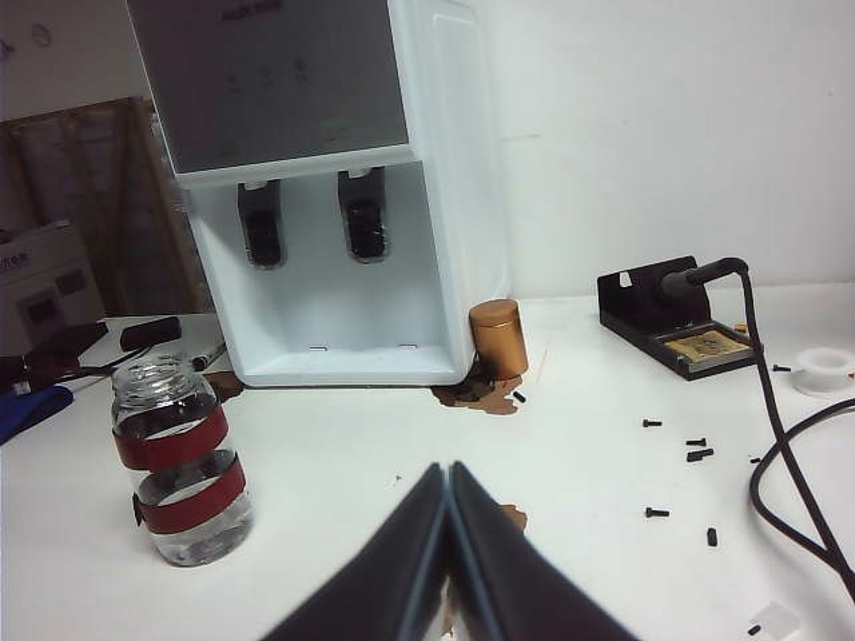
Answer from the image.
The bottle at (170, 428) and the blue cloth at (22, 413) are 38.0 centimeters apart.
In the real world, the longest dimension of the bottle at (170, 428) is about 13.8 centimeters.
Between the bottle at (170, 428) and the blue cloth, the nearer to the camera turns out to be the bottle.
